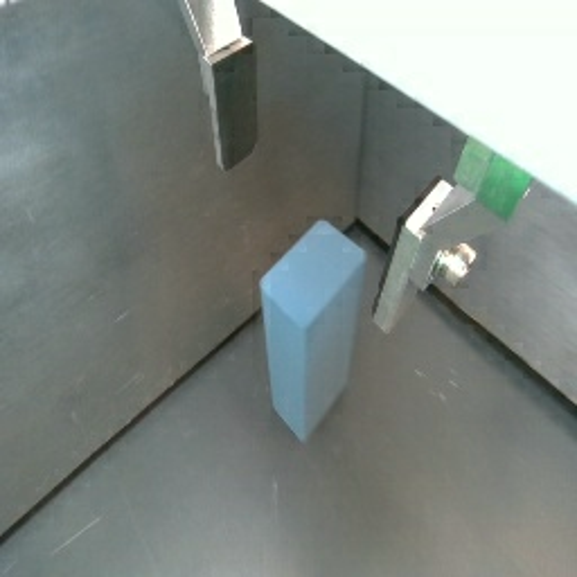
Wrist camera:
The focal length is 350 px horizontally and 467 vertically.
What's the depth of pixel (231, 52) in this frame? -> approximately 122 mm
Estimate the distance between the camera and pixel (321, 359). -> approximately 195 mm
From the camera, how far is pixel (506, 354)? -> approximately 263 mm
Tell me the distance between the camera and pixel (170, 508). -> approximately 223 mm
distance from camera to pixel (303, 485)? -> approximately 226 mm
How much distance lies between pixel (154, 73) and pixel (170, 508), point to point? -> approximately 221 mm
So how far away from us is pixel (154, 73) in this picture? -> approximately 247 mm
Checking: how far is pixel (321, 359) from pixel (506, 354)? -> approximately 162 mm
